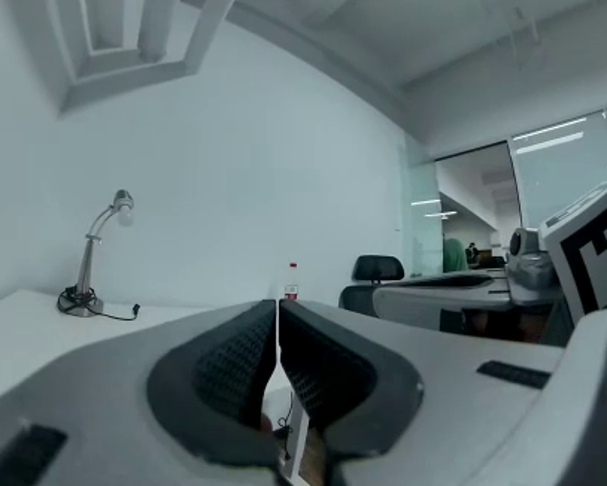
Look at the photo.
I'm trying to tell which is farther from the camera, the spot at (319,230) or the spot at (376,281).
spot at (376,281)
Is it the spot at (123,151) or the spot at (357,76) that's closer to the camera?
spot at (123,151)
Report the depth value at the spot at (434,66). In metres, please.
2.22
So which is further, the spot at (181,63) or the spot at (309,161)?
spot at (309,161)
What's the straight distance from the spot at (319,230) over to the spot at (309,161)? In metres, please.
0.42
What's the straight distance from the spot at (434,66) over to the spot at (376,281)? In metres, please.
2.89
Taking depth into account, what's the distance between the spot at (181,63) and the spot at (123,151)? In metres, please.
0.55
